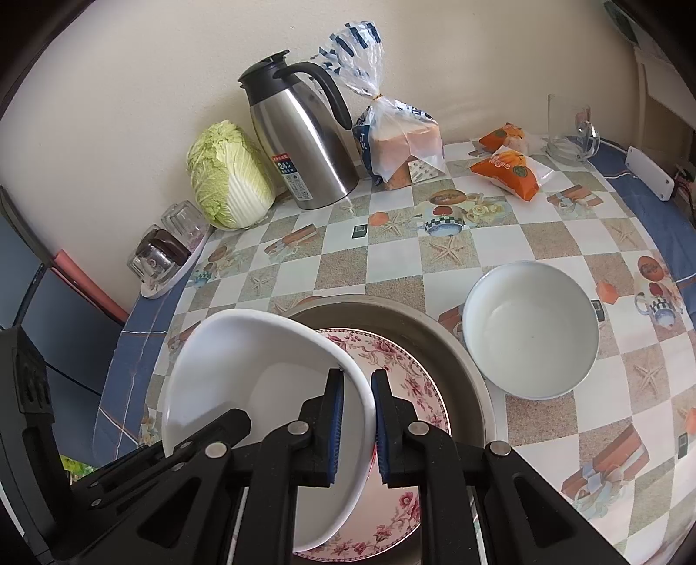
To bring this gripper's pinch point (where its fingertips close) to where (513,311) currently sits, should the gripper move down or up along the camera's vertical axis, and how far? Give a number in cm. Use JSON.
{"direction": "up", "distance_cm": 3.2}

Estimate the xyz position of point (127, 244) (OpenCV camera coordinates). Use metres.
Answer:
(-0.855, -0.236, 0.726)

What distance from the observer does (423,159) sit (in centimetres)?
33.4

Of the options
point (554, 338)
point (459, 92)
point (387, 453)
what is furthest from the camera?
point (459, 92)

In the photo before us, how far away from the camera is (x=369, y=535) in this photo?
0.129 meters

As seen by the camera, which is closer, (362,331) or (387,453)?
(387,453)

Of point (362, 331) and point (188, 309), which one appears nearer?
point (362, 331)

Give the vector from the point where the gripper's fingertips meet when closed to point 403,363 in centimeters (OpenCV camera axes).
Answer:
(3.5, 0.4, 5.4)

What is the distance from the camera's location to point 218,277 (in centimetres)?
43.6

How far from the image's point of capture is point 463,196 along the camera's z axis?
33.1 centimetres

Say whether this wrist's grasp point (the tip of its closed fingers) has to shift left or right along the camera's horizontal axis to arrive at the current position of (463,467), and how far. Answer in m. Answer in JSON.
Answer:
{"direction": "right", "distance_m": 0.032}

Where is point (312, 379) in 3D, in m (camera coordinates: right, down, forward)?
(-0.021, 0.038, 0.135)

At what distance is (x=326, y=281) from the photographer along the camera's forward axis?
330 millimetres

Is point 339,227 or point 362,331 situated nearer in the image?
point 362,331

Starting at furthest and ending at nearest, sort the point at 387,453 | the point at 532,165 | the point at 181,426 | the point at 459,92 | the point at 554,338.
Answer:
1. the point at 459,92
2. the point at 532,165
3. the point at 554,338
4. the point at 181,426
5. the point at 387,453

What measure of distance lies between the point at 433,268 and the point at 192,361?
0.250 metres

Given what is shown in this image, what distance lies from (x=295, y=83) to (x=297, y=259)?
10.98 inches

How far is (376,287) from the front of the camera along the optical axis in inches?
11.76

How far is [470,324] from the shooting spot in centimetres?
18.4

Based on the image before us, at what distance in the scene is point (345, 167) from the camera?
1.341 feet

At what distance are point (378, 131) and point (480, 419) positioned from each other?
0.355m

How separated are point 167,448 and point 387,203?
1.259 ft

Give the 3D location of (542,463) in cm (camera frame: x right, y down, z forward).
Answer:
(15.0, 12.4, 14.4)

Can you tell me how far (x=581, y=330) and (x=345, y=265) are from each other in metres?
0.271

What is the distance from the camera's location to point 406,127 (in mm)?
301

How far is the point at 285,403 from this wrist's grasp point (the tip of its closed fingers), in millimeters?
43

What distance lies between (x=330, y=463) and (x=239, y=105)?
59.7 cm
